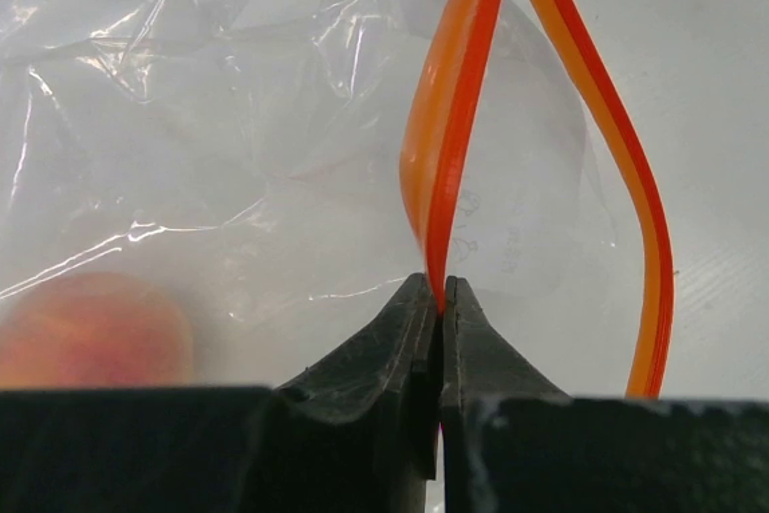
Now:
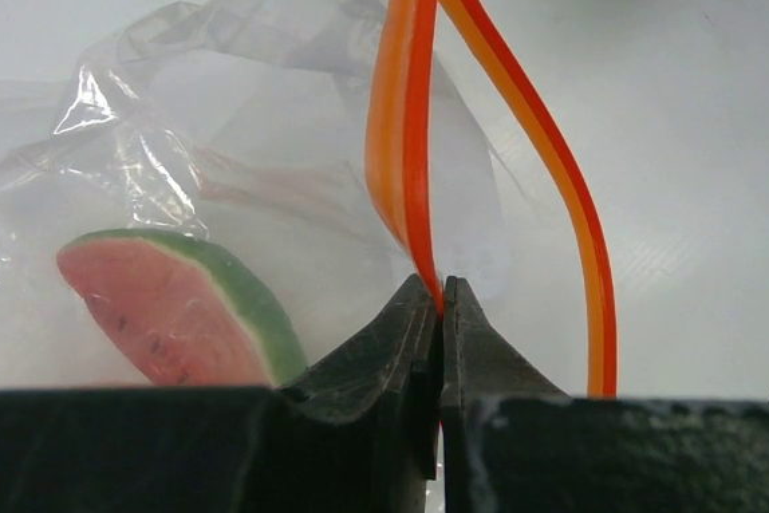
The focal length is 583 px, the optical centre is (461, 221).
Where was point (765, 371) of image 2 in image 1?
out of view
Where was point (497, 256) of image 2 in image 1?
[588, 250]
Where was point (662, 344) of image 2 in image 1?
[739, 374]
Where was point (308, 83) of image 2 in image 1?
[428, 34]
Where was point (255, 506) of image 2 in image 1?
on the gripper
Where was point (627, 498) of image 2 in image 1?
on the gripper
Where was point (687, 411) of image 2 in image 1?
on the gripper
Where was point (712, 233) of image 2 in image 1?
out of view
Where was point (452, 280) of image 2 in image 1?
on the gripper
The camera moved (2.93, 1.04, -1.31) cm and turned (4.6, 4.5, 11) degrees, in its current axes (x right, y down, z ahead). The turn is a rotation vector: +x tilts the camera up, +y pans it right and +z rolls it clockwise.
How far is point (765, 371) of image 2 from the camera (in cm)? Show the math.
In image 1: out of view, so can't triangulate
Depth by eye ≈ 36.9 cm
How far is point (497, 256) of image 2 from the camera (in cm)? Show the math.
In image 1: (588, 250)
Lens distortion: small
Corrected for the turn = (588, 250) rotated by (-4.6, -4.5, -11) degrees = (549, 276)
Parallax in x = 549 − 497 = 52 px
Pixels from centre = 549 − 461 = 88 px
Depth = (focal length × move right − pixels from centre × move ahead) / parallax = (583 × 2.93 − 88 × (-1.31)) / 52 = (1708.19 − (-115.28)) / 52 = 1823.47 / 52 = 35.1 cm
